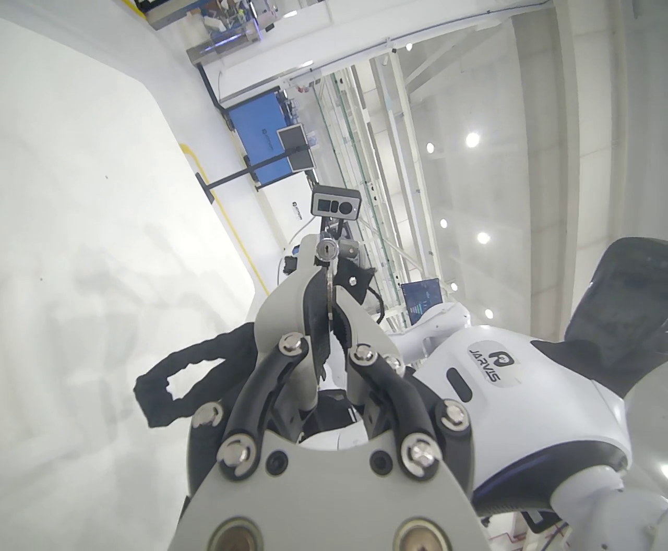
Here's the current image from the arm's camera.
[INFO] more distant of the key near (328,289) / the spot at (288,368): the key near (328,289)
